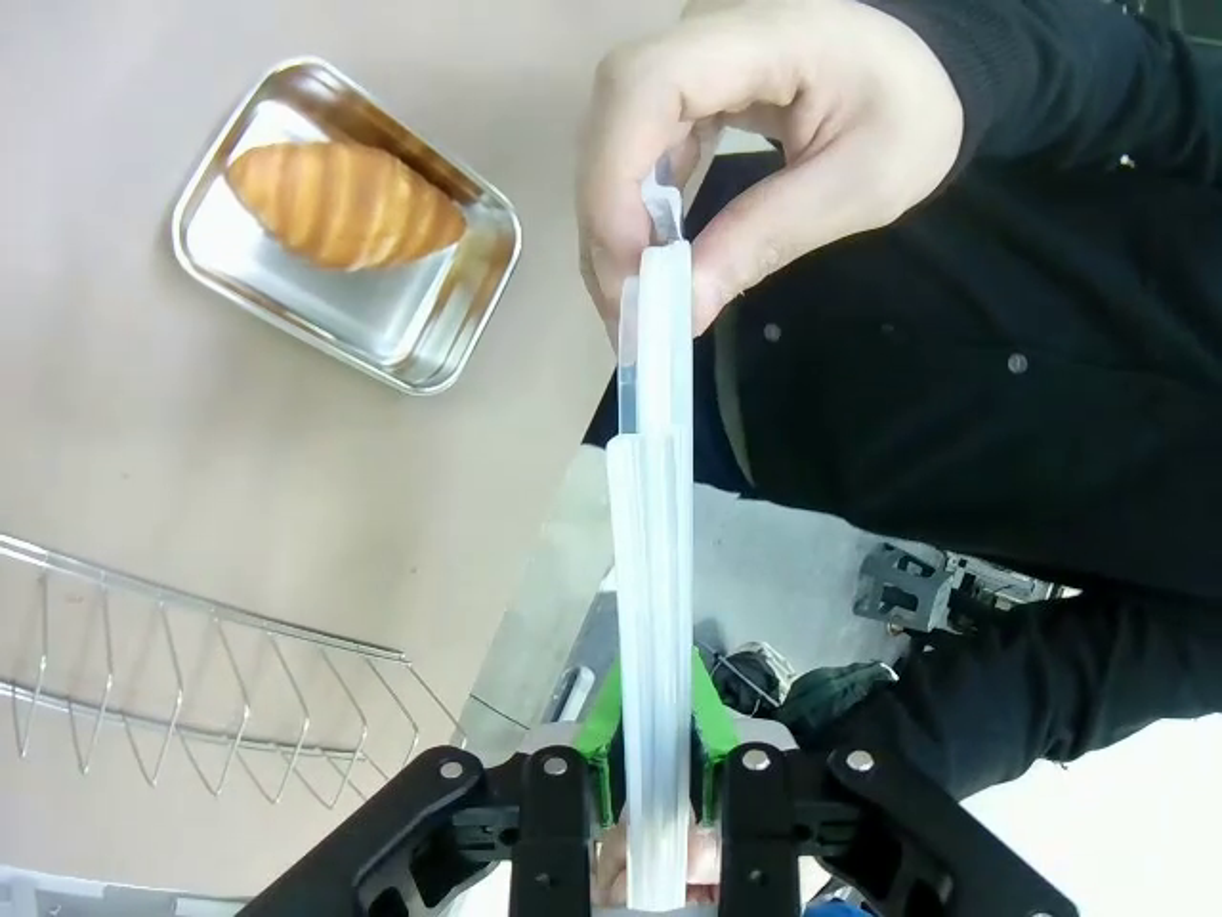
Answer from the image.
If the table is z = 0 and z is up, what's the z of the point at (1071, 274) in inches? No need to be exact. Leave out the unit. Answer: 13
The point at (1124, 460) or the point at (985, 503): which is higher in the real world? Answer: point at (1124, 460)
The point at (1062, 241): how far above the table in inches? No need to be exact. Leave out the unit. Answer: 12
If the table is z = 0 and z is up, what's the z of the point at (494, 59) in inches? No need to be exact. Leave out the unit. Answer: 0
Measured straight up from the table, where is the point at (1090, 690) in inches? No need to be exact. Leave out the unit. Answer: 16
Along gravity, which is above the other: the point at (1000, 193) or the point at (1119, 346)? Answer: point at (1119, 346)
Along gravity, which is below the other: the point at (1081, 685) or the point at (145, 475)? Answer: point at (145, 475)
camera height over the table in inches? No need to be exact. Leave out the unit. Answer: 16
